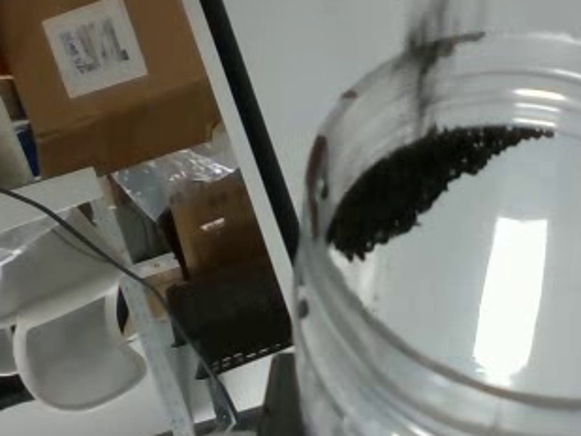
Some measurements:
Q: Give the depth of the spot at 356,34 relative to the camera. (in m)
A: 1.06
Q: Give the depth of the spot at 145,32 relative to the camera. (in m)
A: 1.30
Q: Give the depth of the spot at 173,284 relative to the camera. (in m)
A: 1.81
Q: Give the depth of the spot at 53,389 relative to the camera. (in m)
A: 2.34
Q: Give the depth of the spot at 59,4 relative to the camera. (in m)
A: 1.33
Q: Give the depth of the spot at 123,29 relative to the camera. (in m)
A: 1.31
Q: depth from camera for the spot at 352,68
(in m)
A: 1.06
